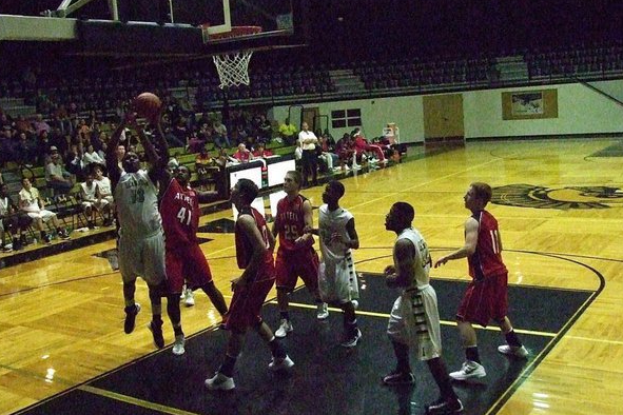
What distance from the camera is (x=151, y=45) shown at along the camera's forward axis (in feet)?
17.5

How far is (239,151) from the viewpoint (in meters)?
17.5

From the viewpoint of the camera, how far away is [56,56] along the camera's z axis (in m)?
19.2

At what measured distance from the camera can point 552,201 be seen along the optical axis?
1298 centimetres

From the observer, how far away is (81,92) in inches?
775

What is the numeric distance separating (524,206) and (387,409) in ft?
27.7

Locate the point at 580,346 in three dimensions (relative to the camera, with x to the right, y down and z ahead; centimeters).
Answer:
(218, 112, 593)

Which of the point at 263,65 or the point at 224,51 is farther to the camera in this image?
the point at 263,65

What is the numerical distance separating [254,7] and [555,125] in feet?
75.8

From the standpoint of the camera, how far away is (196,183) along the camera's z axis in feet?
52.8

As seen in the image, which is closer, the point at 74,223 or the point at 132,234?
the point at 132,234

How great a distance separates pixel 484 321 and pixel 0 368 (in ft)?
13.7

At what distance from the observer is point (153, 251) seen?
5.92 metres

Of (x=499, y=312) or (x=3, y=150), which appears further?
(x=3, y=150)

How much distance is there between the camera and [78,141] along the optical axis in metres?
15.5

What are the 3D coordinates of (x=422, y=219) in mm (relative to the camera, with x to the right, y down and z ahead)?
(1839, 202, 12087)

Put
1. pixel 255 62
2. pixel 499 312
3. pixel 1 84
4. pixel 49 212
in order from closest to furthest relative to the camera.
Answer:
pixel 499 312 → pixel 49 212 → pixel 1 84 → pixel 255 62

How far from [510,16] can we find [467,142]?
490cm

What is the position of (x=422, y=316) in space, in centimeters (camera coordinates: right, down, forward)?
(72, 71, 473)

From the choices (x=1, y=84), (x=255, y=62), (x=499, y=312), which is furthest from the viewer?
(x=255, y=62)

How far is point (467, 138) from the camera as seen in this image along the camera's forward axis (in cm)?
2866

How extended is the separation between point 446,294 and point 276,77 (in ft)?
69.4

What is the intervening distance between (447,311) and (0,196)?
350 inches
